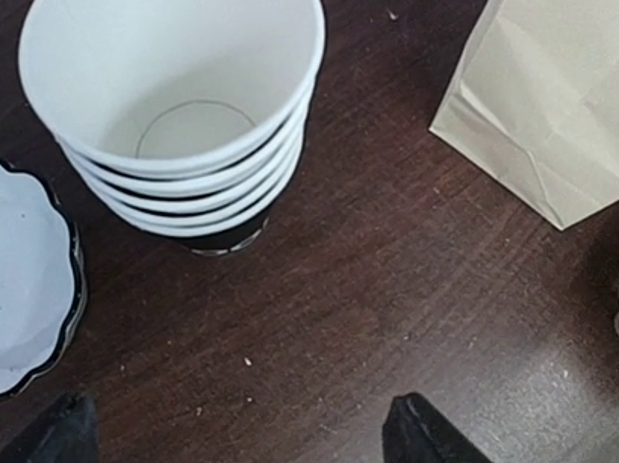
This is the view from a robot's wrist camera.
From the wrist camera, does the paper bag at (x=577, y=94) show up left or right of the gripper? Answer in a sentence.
In the photo, the paper bag at (x=577, y=94) is found to the right of the gripper.
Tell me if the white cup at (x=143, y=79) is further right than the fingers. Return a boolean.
false
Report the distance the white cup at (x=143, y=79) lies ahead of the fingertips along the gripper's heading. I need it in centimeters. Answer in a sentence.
Projected onto the approach axis, the distance from the fingertips to the white cup at (x=143, y=79) comes to 14.0 centimeters.
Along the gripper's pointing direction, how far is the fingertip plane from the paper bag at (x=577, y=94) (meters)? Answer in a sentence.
The gripper's remaining advance to be level with the paper bag at (x=577, y=94) is 0.127 meters.
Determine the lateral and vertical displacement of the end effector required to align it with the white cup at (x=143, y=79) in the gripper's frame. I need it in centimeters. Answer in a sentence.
Aligning the claw with the white cup at (x=143, y=79) in the gripper's frame takes 4.1 centimeters to the left and 3.1 centimeters up.
